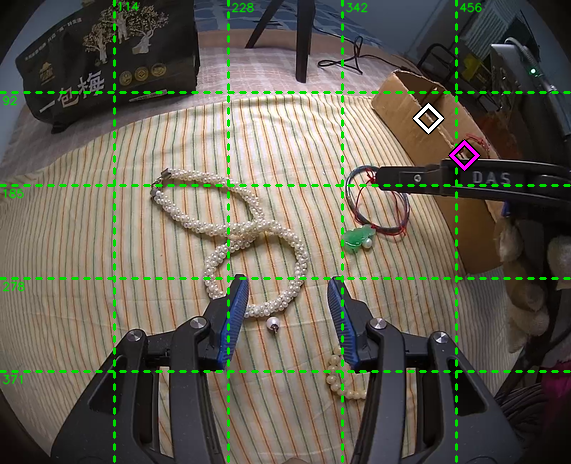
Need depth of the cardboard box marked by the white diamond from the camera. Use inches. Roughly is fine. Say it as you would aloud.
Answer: Seven inches.
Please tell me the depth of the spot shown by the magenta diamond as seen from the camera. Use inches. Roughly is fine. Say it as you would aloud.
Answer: Ten inches.
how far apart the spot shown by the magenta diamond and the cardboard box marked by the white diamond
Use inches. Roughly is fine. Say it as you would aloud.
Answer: Six inches.
